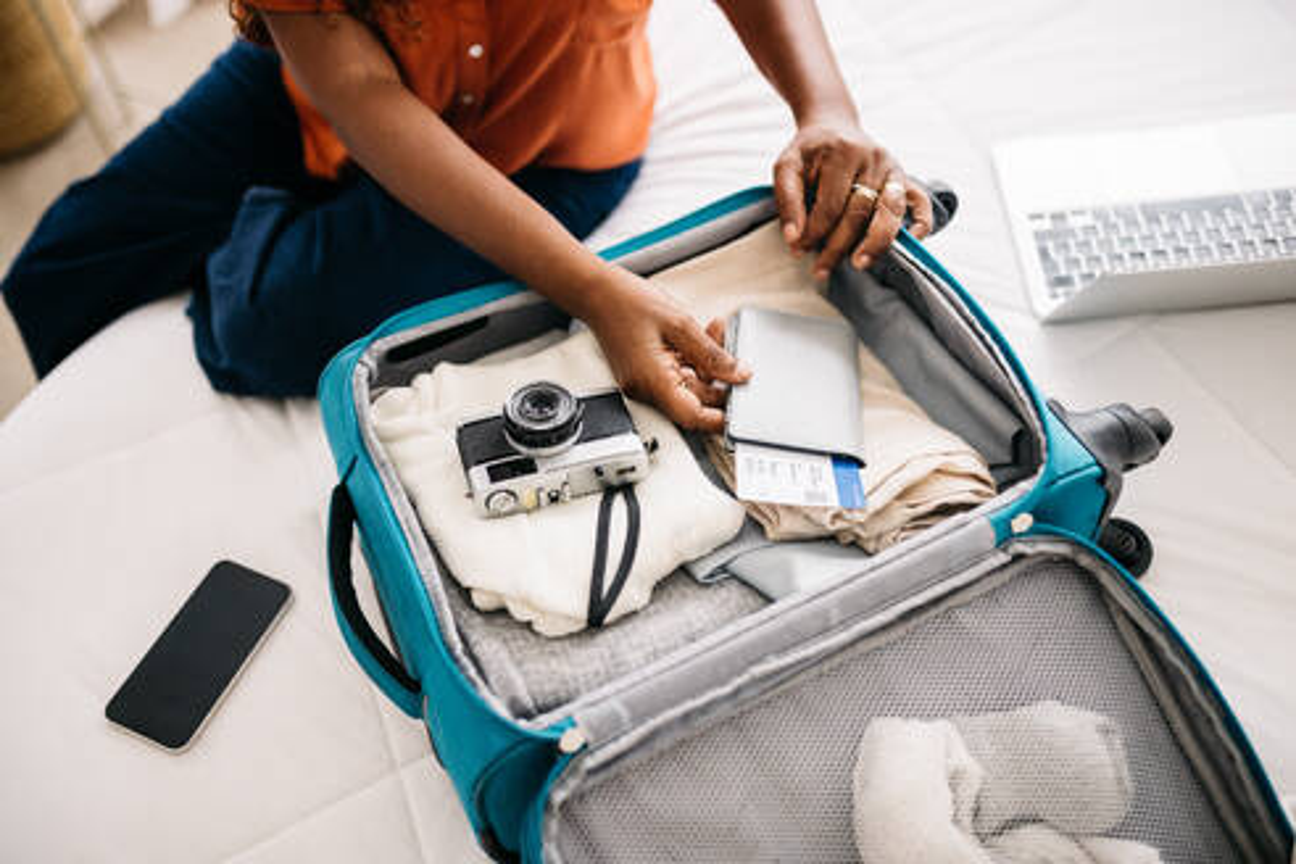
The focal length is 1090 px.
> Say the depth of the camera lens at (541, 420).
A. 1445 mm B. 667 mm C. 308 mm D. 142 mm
B
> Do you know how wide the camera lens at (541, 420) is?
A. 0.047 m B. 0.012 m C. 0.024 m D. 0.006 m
A
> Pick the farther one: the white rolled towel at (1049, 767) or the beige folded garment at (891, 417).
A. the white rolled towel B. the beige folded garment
B
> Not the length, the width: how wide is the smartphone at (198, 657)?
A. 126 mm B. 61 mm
B
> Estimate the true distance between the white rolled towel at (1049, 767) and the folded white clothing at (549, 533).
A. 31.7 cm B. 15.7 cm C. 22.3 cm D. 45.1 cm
A
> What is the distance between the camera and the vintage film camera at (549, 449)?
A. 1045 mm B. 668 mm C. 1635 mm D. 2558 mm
B
